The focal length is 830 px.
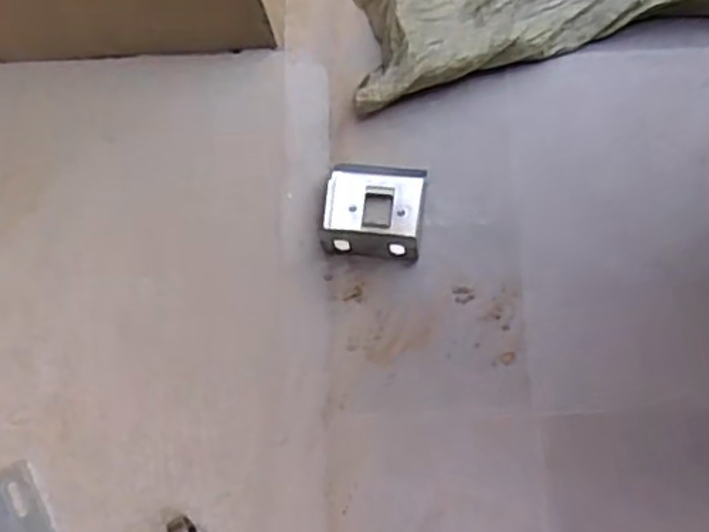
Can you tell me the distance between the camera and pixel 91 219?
2.762ft

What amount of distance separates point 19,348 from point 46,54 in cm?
30.8

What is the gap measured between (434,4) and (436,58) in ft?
0.287

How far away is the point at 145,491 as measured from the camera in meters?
0.751

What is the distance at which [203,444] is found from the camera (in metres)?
0.768

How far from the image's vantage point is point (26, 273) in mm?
830

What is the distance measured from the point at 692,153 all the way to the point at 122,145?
0.583 metres

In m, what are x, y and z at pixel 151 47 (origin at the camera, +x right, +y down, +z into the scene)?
(-0.208, -0.227, 0.888)

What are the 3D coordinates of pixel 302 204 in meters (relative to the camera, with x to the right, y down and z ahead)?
(-0.050, -0.062, 0.849)

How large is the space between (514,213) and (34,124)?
49.4 centimetres

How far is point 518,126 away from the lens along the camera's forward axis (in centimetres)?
86.7

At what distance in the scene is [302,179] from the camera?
85.6cm

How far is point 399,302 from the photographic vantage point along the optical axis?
2.695 ft

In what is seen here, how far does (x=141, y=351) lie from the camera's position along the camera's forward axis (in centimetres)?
80.7

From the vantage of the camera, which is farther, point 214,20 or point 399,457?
point 214,20

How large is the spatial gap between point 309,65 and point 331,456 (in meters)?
0.413

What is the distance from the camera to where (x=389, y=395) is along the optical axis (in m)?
0.789

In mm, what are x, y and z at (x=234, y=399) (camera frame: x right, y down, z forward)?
(-108, 122, 788)

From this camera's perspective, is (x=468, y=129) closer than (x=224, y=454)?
No

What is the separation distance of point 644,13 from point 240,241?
1.636ft
